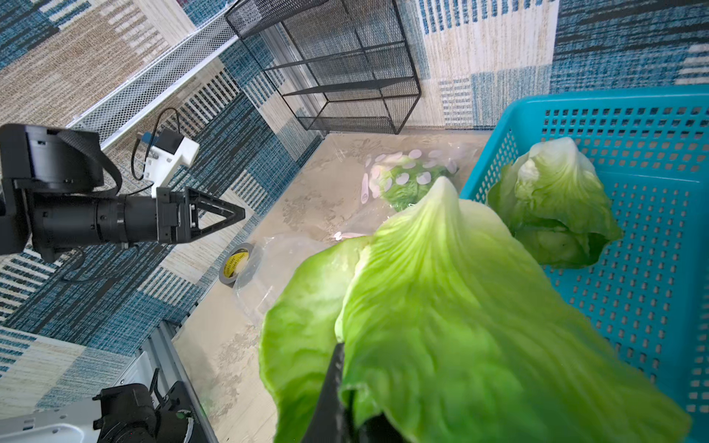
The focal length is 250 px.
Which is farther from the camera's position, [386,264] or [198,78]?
[198,78]

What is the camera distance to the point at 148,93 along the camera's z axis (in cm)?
51.3

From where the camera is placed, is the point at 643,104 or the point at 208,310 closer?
the point at 643,104

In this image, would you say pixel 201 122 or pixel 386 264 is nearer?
pixel 386 264

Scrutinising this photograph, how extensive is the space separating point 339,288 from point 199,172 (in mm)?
683

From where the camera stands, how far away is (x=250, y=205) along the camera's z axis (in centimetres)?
78.0

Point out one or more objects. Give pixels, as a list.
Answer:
- held cabbage (441, 306)

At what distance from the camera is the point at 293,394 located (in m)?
0.104

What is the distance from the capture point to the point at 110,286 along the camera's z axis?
58.0 centimetres

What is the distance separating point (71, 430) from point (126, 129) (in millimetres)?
451

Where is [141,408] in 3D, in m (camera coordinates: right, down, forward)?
(-0.315, 0.267, 0.375)

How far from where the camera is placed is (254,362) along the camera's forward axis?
47.0cm

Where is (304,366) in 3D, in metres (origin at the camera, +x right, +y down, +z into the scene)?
(-0.020, 0.061, 0.110)

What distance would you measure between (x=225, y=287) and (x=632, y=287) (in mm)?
742

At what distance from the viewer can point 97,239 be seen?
29.4cm

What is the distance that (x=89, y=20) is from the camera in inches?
18.31

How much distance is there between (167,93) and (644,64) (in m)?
0.797

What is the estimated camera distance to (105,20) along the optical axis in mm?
479
